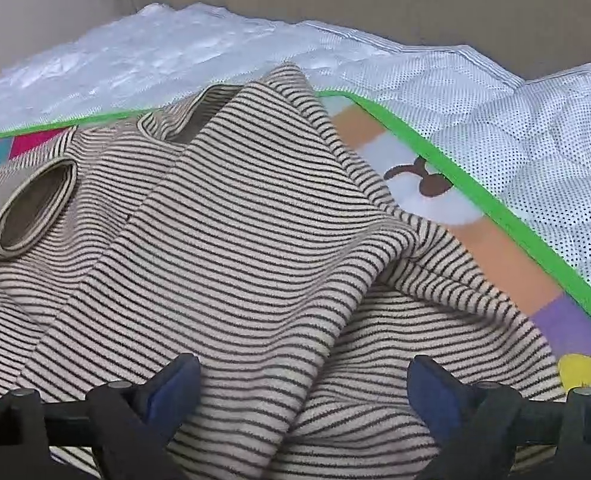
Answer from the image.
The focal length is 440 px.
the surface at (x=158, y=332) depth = 144 millimetres
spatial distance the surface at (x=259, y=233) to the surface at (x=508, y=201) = 140 millimetres
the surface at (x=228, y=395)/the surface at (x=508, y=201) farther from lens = The surface at (x=508, y=201)
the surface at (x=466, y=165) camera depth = 252 millimetres
